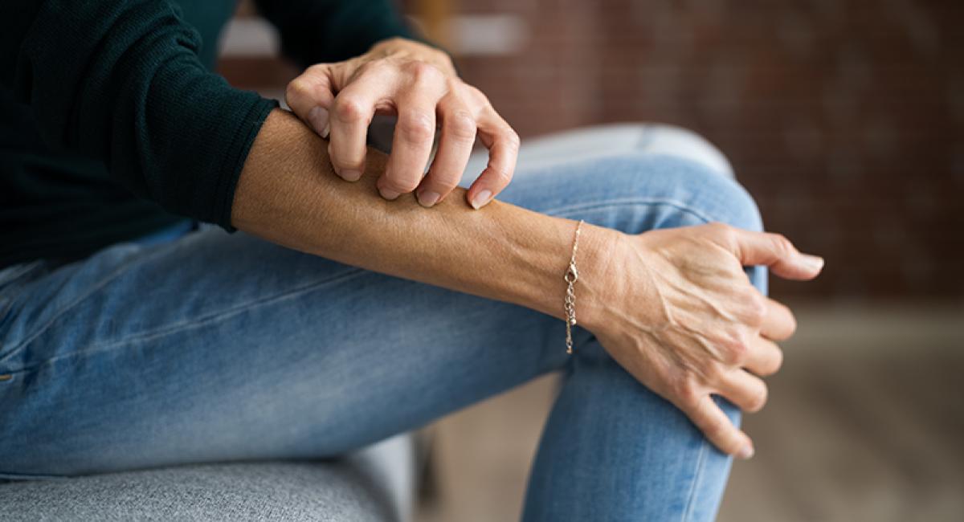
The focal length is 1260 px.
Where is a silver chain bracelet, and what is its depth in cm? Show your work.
Position in the image: (572, 290)
Edges: (567, 352), (579, 220)
Span in pixels = √((579 - 567)² + (352 - 220)²) = 133 px
Real span ≈ 7.3 cm
Depth = focal length · real span / span in pixels = 1260 · 7.3 / 133 = 69.2 cm
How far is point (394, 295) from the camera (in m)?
0.719
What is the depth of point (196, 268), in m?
0.727
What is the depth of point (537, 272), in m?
0.687
